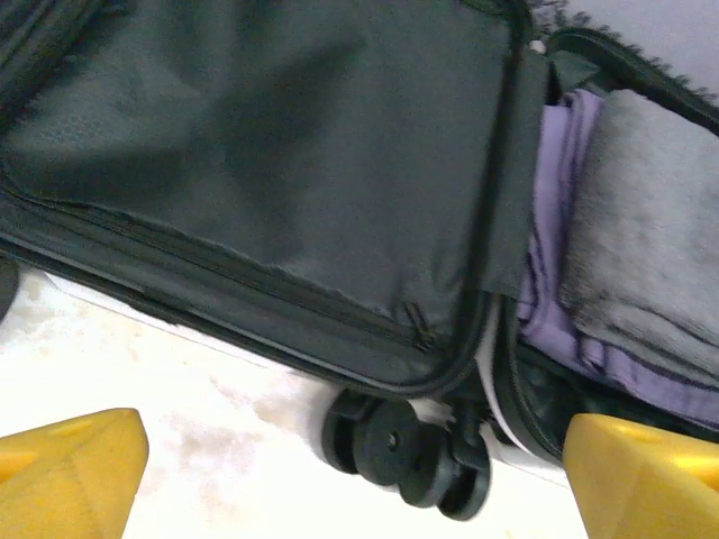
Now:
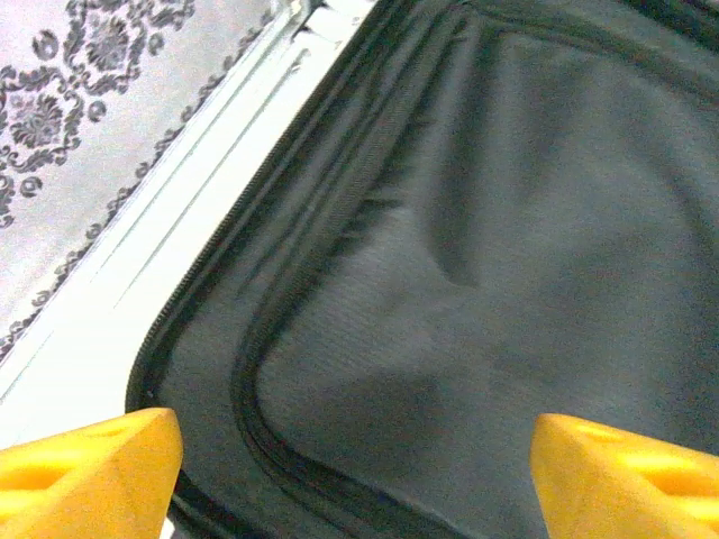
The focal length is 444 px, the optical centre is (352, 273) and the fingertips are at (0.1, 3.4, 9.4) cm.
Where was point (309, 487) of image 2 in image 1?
[60, 213]
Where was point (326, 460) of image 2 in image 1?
[76, 198]
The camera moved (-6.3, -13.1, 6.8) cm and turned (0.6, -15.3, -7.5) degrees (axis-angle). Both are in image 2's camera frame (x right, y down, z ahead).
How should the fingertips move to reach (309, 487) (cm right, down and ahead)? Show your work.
In image 1: (60, 213)
Lens distortion: small
With the camera's turn undone = (60, 213) rotated by (-0.6, 15.3, 7.5) degrees = (216, 199)
Disparity in y = 199 - 487 = -288 px
Pixels from centre = 199 - 273 = -74 px
Depth = (focal length × move down - pixels from centre × move ahead) / disparity = (444 × (-13.1) - (-74) × 6.8) / (-288) = (-5816.4 - (-503.2)) / (-288) = -5313.2 / (-288) = 18.4 cm
Right of the camera = (x - centre x) × depth / focal length = (309 - 352) × 18.4 / 444 = -1.8 cm
Down from the camera = (y - centre y) × depth / focal length = (487 - 273) × 18.4 / 444 = 8.9 cm
From the fingertips = (right, down, depth) - fingertips = (-1.8, 8.9, 18.4) - (0.1, 3.4, 9.4) = (-1.9, 5.5, 9.0) cm
Between the fingers? no
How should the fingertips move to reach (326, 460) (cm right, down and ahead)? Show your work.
In image 1: (76, 198)
Lens distortion: small
With the camera's turn undone = (76, 198) rotated by (-0.6, 15.3, 7.5) degrees = (230, 187)
Disparity in y = 187 - 460 = -273 px
Pixels from centre = 187 - 273 = -86 px
Depth = (focal length × move down - pixels from centre × move ahead) / disparity = (444 × (-13.1) - (-86) × 6.8) / (-273) = (-5816.4 - (-584.8)) / (-273) = -5231.6 / (-273) = 19.2 cm
Right of the camera = (x - centre x) × depth / focal length = (326 - 352) × 19.2 / 444 = -1.1 cm
Down from the camera = (y - centre y) × depth / focal length = (460 - 273) × 19.2 / 444 = 8.1 cm
From the fingertips = (right, down, depth) - fingertips = (-1.1, 8.1, 19.2) - (0.1, 3.4, 9.4) = (-1.2, 4.7, 9.8) cm
Between the fingers? no
